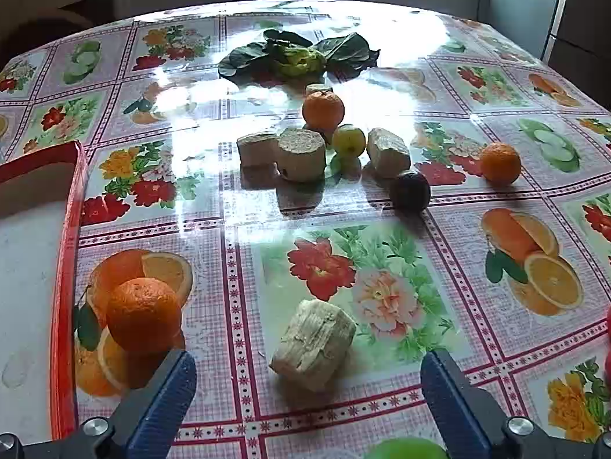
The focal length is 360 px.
From this photo, how wide is the pale chunk? Tell me briefly.
Just about 0.028 metres.
